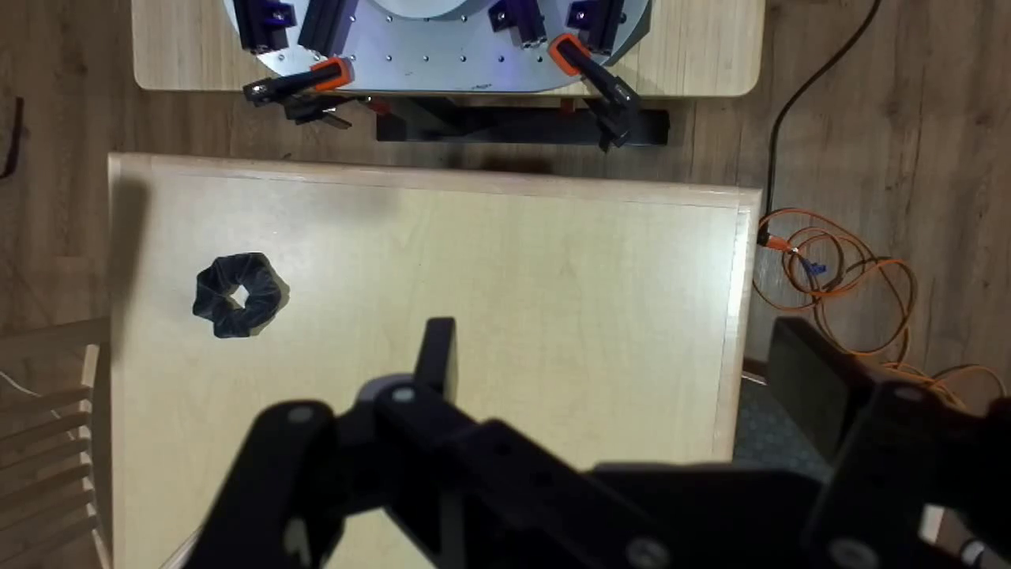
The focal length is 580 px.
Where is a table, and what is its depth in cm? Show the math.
Location: (554, 269)
Edge pixels: (113, 361), (741, 361)
Apparent span = 741 - 113 = 628 px
Physical span ≈ 74.9 cm
Distance from the camera = focal length * physical span / apparent span = 580 * 74.9 / 628 = 69.2 cm
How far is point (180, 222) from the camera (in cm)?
68.9
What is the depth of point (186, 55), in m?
0.656
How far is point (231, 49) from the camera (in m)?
0.648
